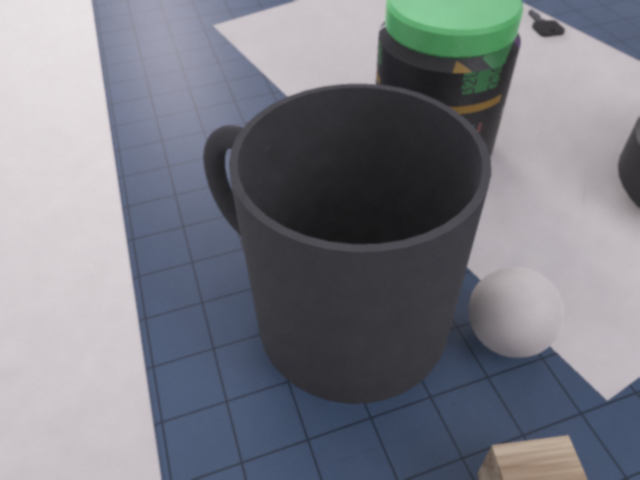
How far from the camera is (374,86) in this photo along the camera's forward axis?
0.738 feet

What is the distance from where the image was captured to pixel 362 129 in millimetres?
240

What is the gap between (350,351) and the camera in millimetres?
207

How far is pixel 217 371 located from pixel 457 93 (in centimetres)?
18.1

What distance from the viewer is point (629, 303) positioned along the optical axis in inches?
10.65

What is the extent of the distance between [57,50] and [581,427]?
200.6 centimetres

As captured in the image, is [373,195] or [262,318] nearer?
[262,318]

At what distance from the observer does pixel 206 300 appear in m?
0.278

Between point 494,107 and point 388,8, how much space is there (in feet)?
0.254

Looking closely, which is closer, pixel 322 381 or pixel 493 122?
pixel 322 381

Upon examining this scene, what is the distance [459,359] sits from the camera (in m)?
0.252

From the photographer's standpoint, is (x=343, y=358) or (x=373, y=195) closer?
(x=343, y=358)

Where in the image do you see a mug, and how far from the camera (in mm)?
(353, 194), 268 mm

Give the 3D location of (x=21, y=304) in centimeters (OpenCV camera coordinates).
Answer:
(-61.1, 13.2, 113.1)

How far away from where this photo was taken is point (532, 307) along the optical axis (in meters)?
0.225

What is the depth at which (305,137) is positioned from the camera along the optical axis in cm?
23.7

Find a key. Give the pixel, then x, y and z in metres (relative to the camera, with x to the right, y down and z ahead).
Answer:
(545,26), at (0.185, -0.175, 0.453)

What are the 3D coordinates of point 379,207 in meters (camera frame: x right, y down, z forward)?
(0.029, -0.016, 0.272)

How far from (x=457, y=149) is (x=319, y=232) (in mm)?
93
